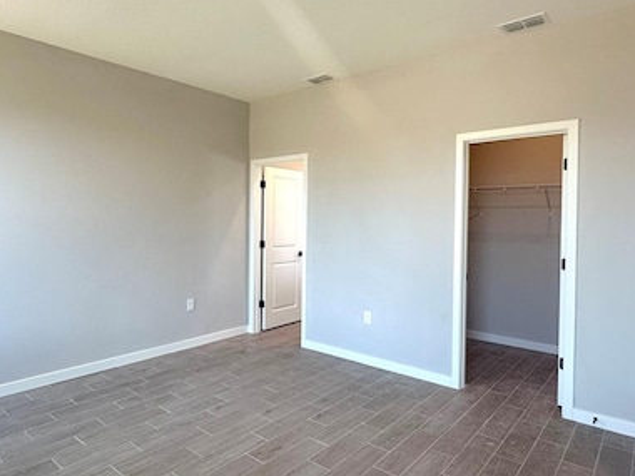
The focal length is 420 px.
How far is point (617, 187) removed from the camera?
9.97 feet

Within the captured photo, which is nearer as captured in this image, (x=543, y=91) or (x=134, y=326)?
(x=543, y=91)

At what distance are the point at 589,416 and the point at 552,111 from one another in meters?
2.19

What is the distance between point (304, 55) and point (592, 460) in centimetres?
355

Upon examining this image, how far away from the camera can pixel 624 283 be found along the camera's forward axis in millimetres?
3044

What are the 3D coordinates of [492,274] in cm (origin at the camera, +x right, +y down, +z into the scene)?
(201, 41, 519)

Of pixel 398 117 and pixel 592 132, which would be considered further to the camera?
pixel 398 117

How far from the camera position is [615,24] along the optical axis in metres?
2.97

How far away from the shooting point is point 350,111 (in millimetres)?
4287

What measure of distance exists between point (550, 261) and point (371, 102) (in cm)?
263

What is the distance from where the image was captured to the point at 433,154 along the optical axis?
12.5 ft

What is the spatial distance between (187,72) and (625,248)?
12.8ft

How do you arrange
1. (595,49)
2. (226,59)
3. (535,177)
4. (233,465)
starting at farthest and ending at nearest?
(535,177)
(226,59)
(595,49)
(233,465)

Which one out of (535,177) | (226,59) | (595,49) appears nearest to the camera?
(595,49)

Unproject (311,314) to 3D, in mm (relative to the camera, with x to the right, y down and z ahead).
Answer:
(-99, 834, 4687)

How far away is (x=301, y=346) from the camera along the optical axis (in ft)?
15.7

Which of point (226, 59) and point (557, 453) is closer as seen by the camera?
point (557, 453)

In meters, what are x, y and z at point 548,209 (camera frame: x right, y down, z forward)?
(2.47, -0.33, 4.83)

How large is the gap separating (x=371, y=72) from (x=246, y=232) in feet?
7.77

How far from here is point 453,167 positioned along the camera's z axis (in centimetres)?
370

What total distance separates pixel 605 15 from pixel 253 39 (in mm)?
2477

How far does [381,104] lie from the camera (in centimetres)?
407

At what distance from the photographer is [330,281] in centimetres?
454
